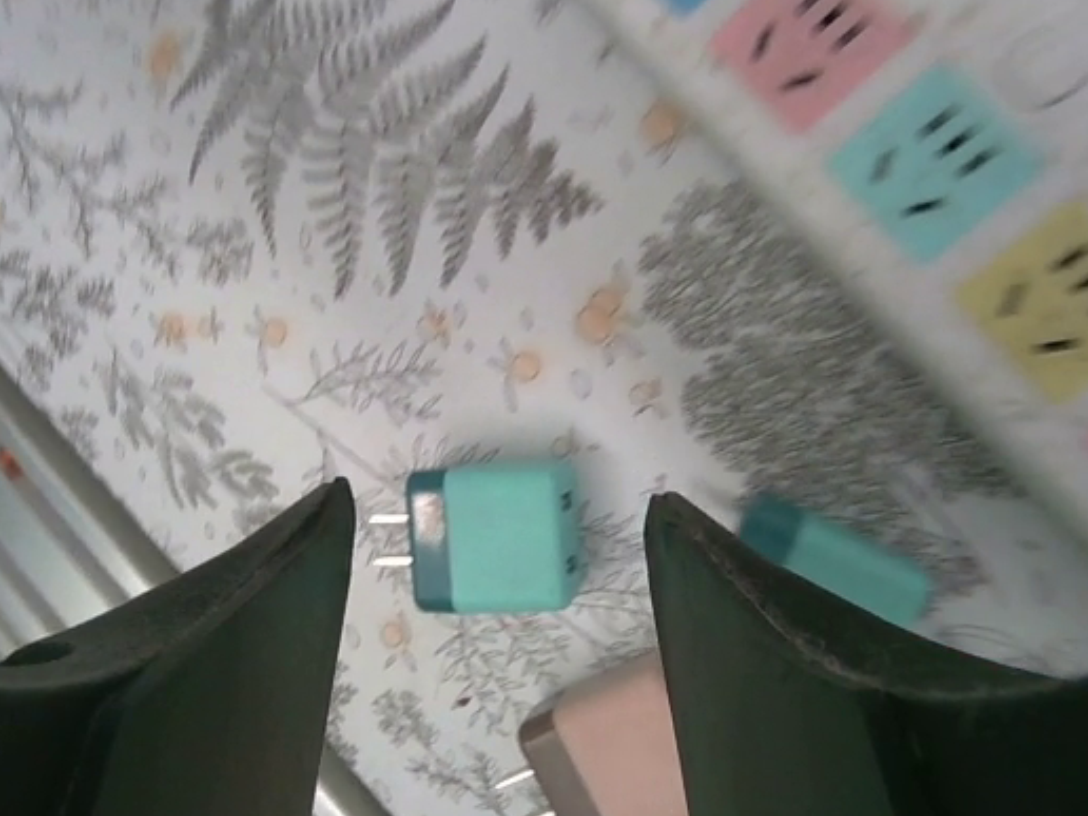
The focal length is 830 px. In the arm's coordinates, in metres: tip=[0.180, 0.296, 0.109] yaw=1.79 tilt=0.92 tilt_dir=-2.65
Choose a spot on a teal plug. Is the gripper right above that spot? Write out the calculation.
Teal plug: at (494, 536)
Where the gripper would land: (617, 470)
Error right in the image ≈ -0.028 m
Error up in the image ≈ -0.017 m
Image right, in the arm's axes = (cos(yaw), sin(yaw)) = (cos(1.79), sin(1.79)) = (-0.217, 0.976)
Image up, in the arm's axes = (-sin(yaw), cos(yaw)) = (-0.976, -0.217)
Move = error right × image right + error up × image up = -0.028 × (-0.217, 0.976) + (-0.017) × (-0.976, -0.217) = (0.023, -0.024) m
Target = tip + move = (0.180, 0.296) + (0.023, -0.024) = (0.203, 0.272) m
Length of the move = √(0.023² + (-0.024)²) = 0.033 m
Lined up (within 0.02 m)? 0.033 ≥ 0.02, so no
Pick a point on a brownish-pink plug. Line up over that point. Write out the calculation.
Brownish-pink plug: at (610, 753)
Where the gripper would land: (617, 470)
Error right in the image ≈ 0.003 m
Error up in the image ≈ -0.073 m
Image right, in the arm's axes = (cos(yaw), sin(yaw)) = (cos(1.79), sin(1.79)) = (-0.217, 0.976)
Image up, in the arm's axes = (-sin(yaw), cos(yaw)) = (-0.976, -0.217)
Move = error right × image right + error up × image up = 0.003 × (-0.217, 0.976) + (-0.073) × (-0.976, -0.217) = (0.071, 0.019) m
Target = tip + move = (0.180, 0.296) + (0.071, 0.019) = (0.251, 0.315) m
Length of the move = √(0.071² + 0.019²) = 0.073 m
Lined up before moving (within 0.02 m)? 0.073 ≥ 0.02, so no
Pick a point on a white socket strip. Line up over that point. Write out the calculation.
White socket strip: at (926, 129)
Where the gripper would land: (617, 470)
Error right in the image ≈ 0.079 m
Error up in the image ≈ 0.082 m
Image right, in the arm's axes = (cos(yaw), sin(yaw)) = (cos(1.79), sin(1.79)) = (-0.217, 0.976)
Image up, in the arm's axes = (-sin(yaw), cos(yaw)) = (-0.976, -0.217)
Move = error right × image right + error up × image up = 0.079 × (-0.217, 0.976) + 0.082 × (-0.976, -0.217) = (-0.097, 0.059) m
Target = tip + move = (0.180, 0.296) + (-0.097, 0.059) = (0.083, 0.355) m
Length of the move = √((-0.097)² + 0.059²) = 0.114 m
Lined up before moving (within 0.02 m)? 0.114 ≥ 0.02, so no
